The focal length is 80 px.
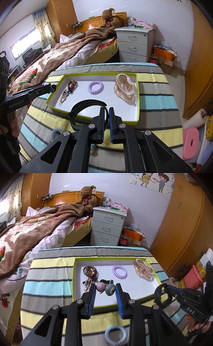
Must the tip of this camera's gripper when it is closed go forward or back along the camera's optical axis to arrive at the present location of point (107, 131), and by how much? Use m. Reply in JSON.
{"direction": "forward", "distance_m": 0.041}

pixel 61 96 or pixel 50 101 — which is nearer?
pixel 50 101

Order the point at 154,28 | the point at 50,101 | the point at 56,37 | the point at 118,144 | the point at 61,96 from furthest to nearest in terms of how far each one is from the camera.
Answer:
1. the point at 56,37
2. the point at 154,28
3. the point at 61,96
4. the point at 50,101
5. the point at 118,144

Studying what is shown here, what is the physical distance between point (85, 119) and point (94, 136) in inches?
5.63

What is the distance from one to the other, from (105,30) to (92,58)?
0.545 metres

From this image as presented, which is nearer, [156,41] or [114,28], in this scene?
[114,28]

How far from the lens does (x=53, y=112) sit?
22.6cm

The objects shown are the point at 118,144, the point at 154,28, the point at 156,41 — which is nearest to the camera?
the point at 118,144

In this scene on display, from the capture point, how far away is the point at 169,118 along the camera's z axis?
153 millimetres

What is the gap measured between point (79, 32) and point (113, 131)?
2292mm

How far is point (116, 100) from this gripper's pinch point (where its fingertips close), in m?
0.097

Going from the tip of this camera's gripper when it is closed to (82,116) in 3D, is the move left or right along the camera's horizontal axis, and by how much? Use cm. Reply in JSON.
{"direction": "left", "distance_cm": 5.5}

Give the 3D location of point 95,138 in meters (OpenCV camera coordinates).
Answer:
(-0.009, 0.043, 0.063)

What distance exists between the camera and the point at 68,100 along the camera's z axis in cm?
25.0

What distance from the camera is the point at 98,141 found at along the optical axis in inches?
2.46

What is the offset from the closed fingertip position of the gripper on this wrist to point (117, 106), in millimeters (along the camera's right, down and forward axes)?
(28, 7, 80)

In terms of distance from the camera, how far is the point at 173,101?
0.178 m

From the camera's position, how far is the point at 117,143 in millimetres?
65

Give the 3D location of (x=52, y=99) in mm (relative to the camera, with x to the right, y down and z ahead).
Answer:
(-190, 37, 246)

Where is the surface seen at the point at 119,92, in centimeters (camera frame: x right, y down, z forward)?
(3.6, 0.8, 21.6)

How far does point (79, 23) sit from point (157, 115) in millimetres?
2196

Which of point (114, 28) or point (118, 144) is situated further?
point (114, 28)

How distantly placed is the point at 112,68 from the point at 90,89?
134mm

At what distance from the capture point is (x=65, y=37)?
1498 millimetres

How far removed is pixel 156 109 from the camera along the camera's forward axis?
180mm

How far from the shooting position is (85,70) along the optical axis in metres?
0.355

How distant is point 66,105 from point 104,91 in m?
0.129
